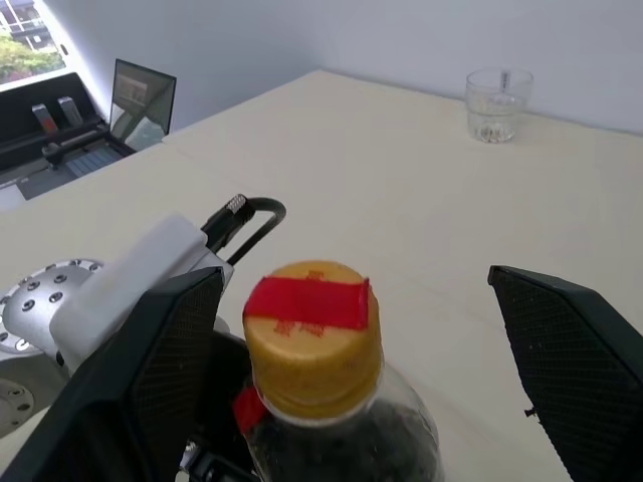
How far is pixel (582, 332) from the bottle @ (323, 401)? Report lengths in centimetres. The vector from pixel (582, 332) to the bottle @ (323, 401) has a length of 5.1 centimetres.
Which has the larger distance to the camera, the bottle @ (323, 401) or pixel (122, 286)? Of the bottle @ (323, 401) and pixel (122, 286), the one sitting further away is pixel (122, 286).
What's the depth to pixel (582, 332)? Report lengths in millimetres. Seen from the camera, pixel (582, 332) lies at a depth of 69 millimetres.
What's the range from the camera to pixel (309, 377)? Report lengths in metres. Pixel (309, 377) has a depth from the camera of 0.080 metres.
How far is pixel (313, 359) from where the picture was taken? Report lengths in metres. Measured from the camera, pixel (313, 359) is 0.079 metres away.
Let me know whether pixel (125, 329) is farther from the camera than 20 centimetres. no
